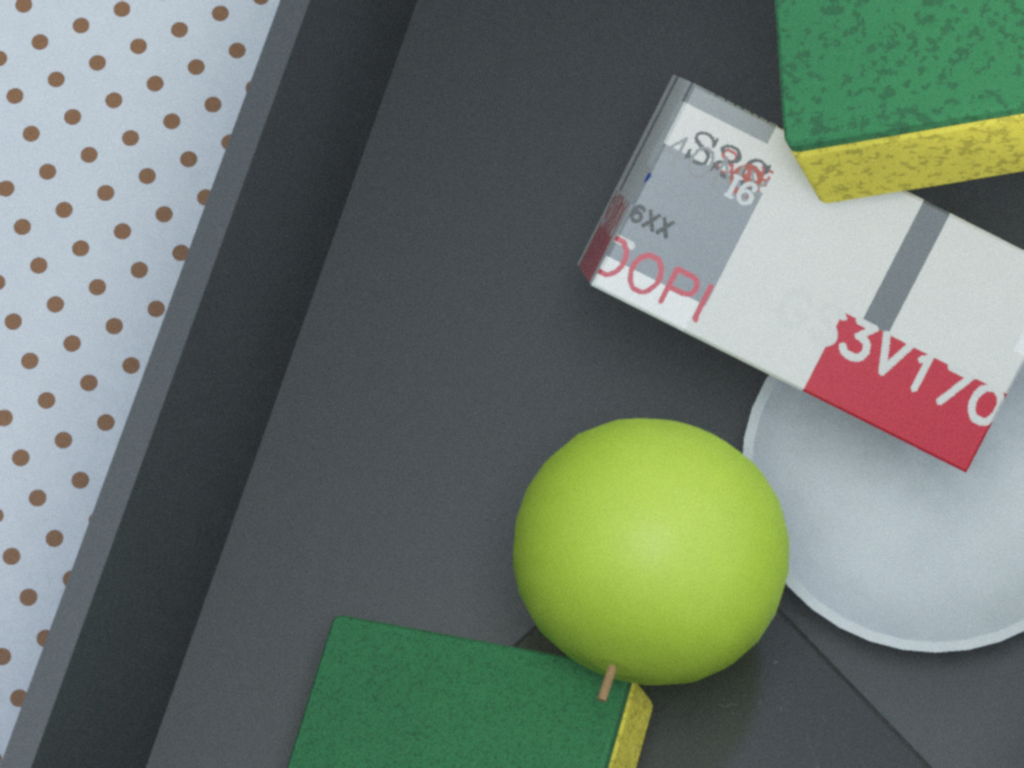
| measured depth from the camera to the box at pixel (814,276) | 109.1 centimetres. |
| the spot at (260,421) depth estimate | 117.7 centimetres. |
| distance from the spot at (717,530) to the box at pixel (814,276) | 8.2 centimetres. |
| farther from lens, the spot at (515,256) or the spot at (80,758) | The spot at (515,256). |
